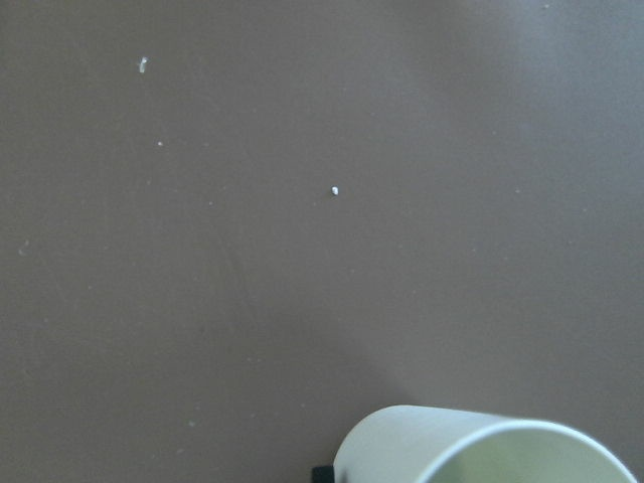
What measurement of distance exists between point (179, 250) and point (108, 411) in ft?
0.226

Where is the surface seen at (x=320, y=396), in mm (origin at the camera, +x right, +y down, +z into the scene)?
(-1, 63, 192)

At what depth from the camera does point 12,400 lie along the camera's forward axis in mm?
181

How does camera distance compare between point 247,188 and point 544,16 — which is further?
point 544,16

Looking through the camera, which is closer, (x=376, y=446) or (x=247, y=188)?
(x=376, y=446)

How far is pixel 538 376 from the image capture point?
0.202 m

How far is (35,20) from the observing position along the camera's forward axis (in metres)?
0.208

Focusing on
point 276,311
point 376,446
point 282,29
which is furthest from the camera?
point 282,29

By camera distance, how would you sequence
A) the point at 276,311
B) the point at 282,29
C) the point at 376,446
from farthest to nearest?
the point at 282,29 > the point at 276,311 > the point at 376,446

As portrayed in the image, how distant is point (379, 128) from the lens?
0.706 ft

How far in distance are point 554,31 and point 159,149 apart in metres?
0.200

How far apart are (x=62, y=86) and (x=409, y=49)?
0.158 m

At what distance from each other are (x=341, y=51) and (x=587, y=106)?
0.402 ft

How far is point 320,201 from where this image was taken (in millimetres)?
206

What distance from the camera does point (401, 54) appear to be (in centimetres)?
22.3

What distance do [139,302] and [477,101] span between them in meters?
0.177

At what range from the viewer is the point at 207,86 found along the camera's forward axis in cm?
21.1

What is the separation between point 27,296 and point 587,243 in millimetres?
243

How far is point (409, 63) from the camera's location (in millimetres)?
222

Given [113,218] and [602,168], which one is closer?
[113,218]

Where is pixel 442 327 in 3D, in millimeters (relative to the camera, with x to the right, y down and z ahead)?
(52, 36, 202)

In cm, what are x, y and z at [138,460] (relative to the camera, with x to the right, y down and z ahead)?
(-7.2, 8.4, 18.2)

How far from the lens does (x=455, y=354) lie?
20.0 centimetres
